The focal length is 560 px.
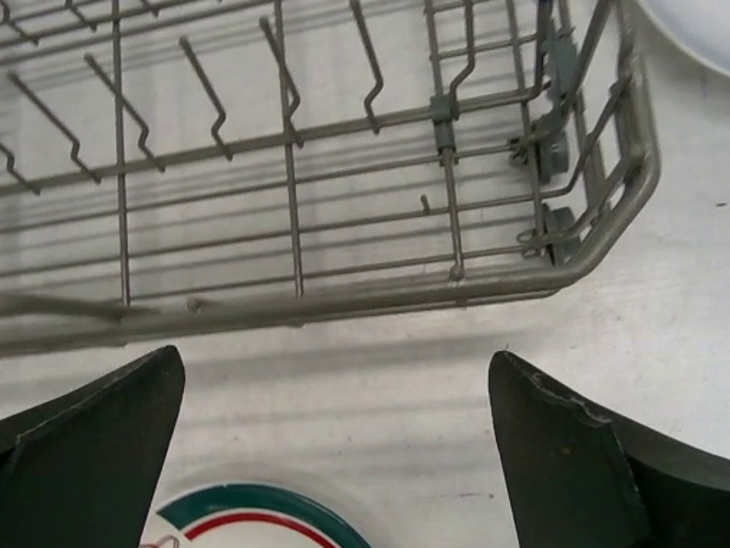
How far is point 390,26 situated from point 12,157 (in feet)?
0.897

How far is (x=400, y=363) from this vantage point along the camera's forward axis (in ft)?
1.074

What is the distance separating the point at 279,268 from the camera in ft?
1.151

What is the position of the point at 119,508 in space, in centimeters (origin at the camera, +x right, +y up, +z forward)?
(-4.8, -4.6, 10.8)

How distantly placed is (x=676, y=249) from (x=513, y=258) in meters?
0.086

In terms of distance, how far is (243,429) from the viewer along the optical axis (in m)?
0.340

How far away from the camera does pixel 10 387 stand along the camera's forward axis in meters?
0.377

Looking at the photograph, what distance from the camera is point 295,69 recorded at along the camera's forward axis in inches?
14.22

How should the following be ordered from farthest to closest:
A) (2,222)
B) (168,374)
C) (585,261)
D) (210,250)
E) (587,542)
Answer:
(2,222) > (210,250) > (585,261) > (168,374) > (587,542)

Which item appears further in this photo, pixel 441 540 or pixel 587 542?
pixel 441 540

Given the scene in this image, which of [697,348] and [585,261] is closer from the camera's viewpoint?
[585,261]

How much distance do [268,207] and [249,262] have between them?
36 millimetres

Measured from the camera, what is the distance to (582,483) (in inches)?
3.53

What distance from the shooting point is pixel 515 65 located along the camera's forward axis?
0.335 metres

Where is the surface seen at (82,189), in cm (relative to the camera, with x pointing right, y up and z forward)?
(-19.1, 5.7, 38.0)

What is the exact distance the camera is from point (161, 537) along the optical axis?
324mm

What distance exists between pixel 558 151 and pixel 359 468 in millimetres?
207

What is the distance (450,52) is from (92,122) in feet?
0.797

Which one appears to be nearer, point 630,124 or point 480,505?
point 630,124

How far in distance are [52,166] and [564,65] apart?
331 millimetres

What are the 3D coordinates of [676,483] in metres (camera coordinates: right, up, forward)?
(0.037, -0.025, 0.066)

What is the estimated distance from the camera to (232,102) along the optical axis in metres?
0.367

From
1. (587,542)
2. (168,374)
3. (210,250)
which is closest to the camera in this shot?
(587,542)
